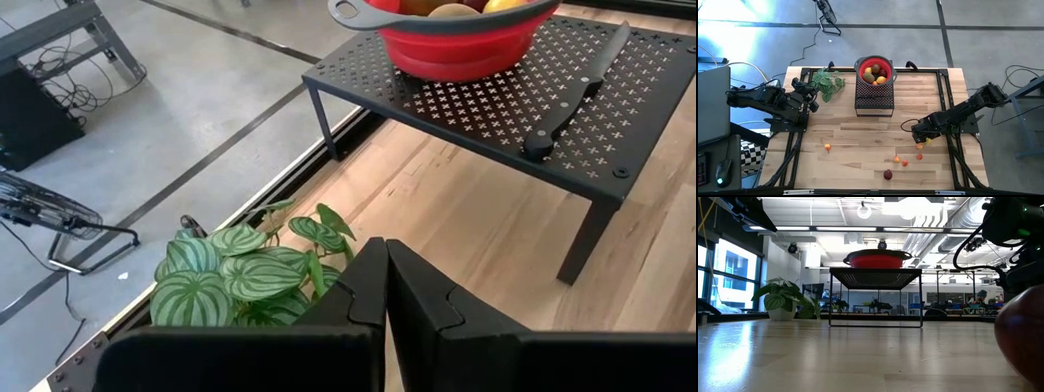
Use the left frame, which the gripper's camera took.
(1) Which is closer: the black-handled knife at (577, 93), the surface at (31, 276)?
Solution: the black-handled knife at (577, 93)
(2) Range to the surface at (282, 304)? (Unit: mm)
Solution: 257 mm
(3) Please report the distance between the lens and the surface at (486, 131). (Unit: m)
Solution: 0.288 m
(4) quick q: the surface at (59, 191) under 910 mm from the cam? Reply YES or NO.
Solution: NO
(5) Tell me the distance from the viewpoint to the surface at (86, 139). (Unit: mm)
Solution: 2309 mm
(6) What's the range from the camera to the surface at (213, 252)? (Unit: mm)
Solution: 266 mm
